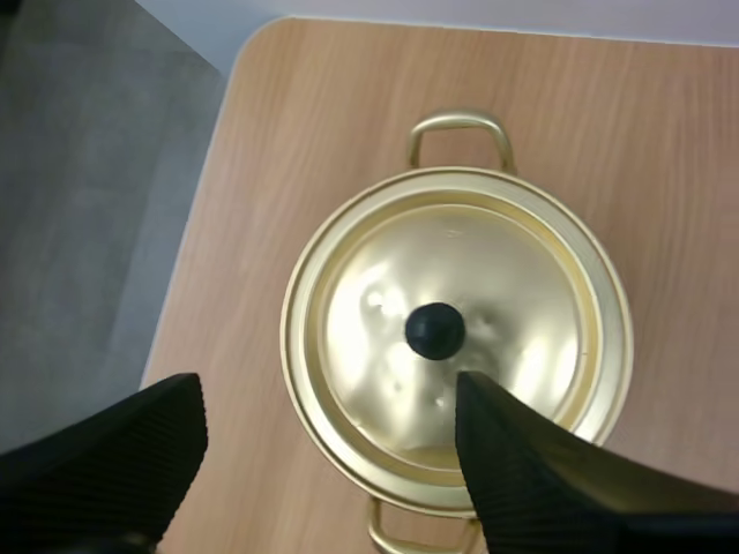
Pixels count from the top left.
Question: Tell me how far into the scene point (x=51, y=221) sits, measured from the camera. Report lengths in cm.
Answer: About 142.4 cm

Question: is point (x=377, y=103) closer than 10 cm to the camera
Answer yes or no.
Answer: No

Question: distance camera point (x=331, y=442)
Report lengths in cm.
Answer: About 22.8 cm

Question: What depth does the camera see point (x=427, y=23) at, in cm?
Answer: About 32.4 cm

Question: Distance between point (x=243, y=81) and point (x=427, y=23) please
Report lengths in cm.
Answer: About 15.6 cm

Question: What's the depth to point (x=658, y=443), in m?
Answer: About 0.253 m

